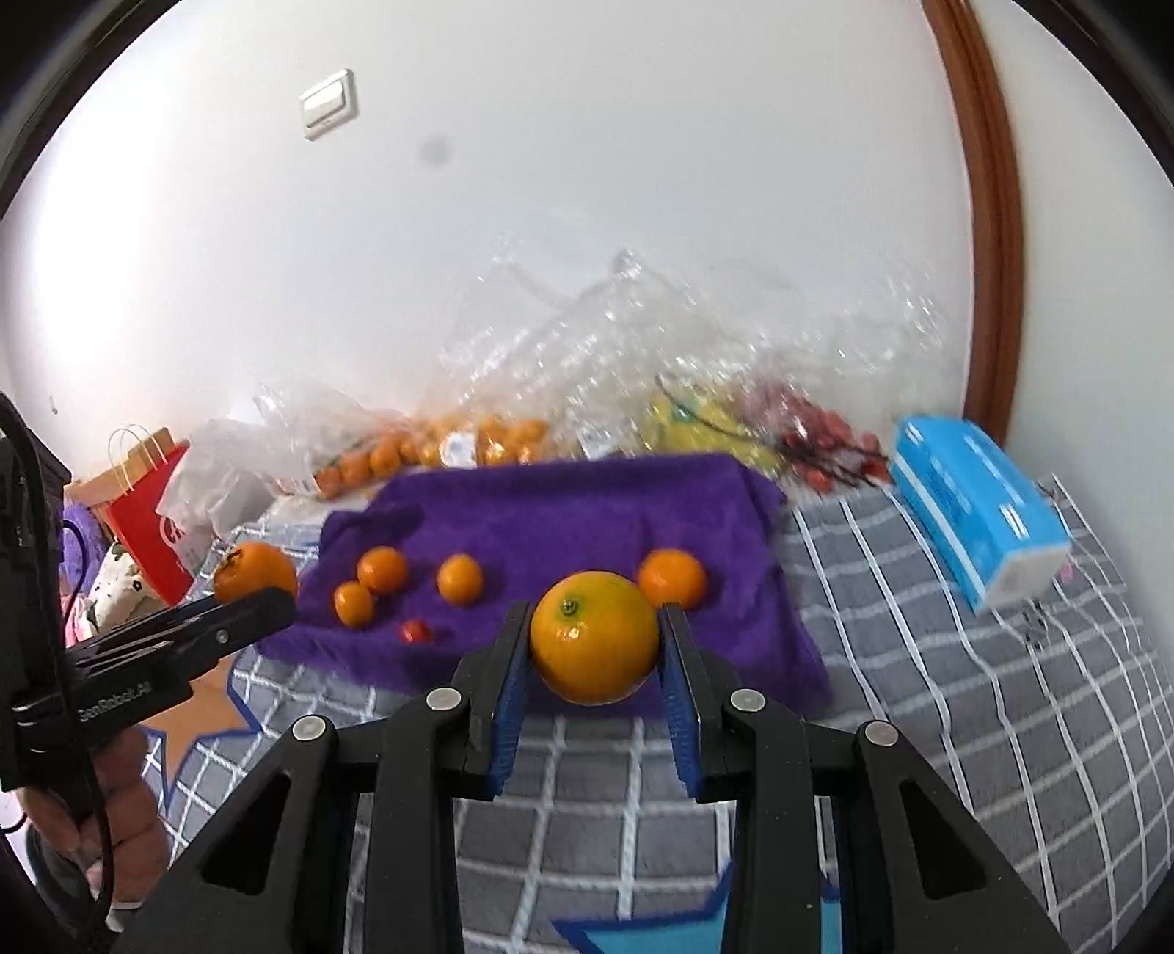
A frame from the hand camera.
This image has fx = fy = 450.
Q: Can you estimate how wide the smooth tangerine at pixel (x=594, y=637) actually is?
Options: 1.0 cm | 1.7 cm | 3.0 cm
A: 3.0 cm
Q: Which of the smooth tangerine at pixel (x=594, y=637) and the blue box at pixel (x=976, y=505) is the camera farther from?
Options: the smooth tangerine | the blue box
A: the blue box
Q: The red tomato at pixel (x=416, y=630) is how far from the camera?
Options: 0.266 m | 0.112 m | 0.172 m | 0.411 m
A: 0.266 m
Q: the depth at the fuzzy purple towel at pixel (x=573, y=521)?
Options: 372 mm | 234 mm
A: 372 mm
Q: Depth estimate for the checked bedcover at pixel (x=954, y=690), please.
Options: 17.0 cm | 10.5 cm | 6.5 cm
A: 17.0 cm
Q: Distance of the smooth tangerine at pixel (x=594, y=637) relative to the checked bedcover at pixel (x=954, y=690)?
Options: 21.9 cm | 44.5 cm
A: 21.9 cm
